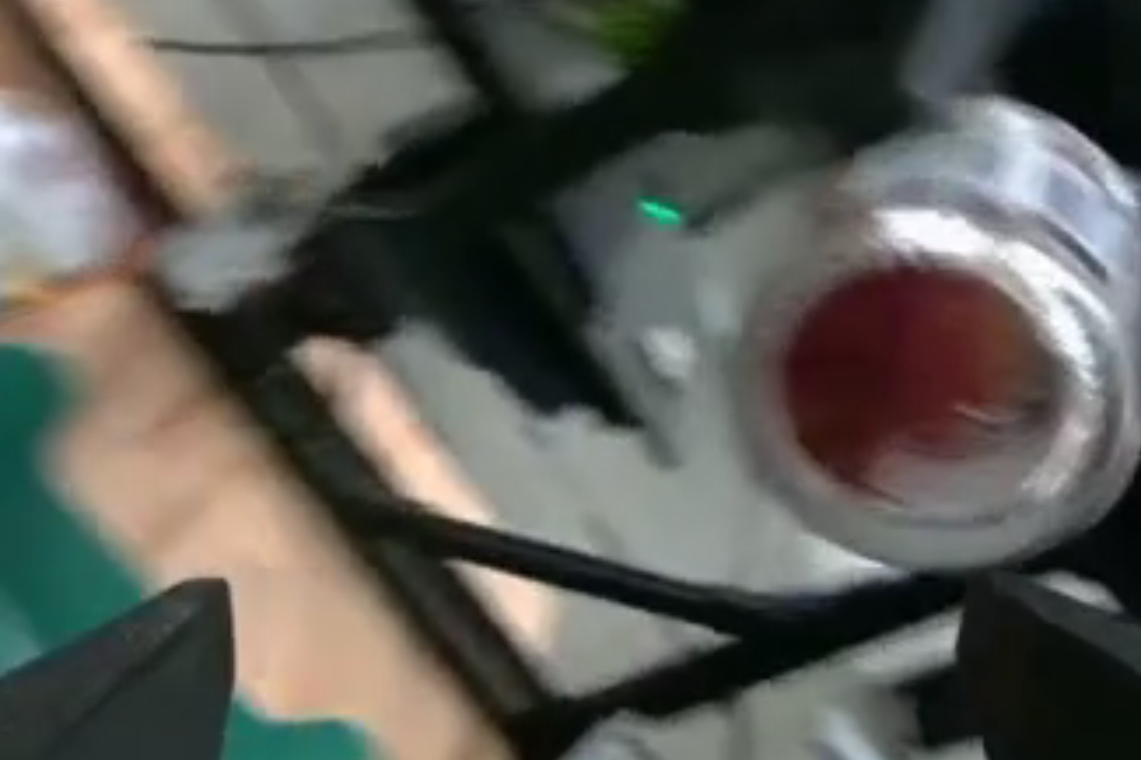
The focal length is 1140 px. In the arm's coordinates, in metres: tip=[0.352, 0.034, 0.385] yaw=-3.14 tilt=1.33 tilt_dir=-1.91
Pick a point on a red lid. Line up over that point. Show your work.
Red lid: pixel (946, 362)
Going straight down, the gripper lands: left of the picture
Gap right in the picture ≈ 0.010 m
Gap up in the picture ≈ 0.022 m
Picture right, in the arm's axes = (cos(yaw), sin(yaw)) = (cos(-3.14), sin(-3.14)) = (-1.000, -0.002)
Picture up, in the arm's axes = (-sin(yaw), cos(yaw)) = (0.002, -1.000)
Move = gap right × picture right + gap up × picture up = 0.010 × (-1.000, -0.002) + 0.022 × (0.002, -1.000) = (-0.010, -0.022) m
Target = tip + move = (0.352, 0.034) + (-0.010, -0.022) = (0.342, 0.012) m
Length of the move = √((-0.010)² + (-0.022)²) = 0.024 m
Lined up already (within 0.02 m)? 0.024 ≥ 0.02, so no
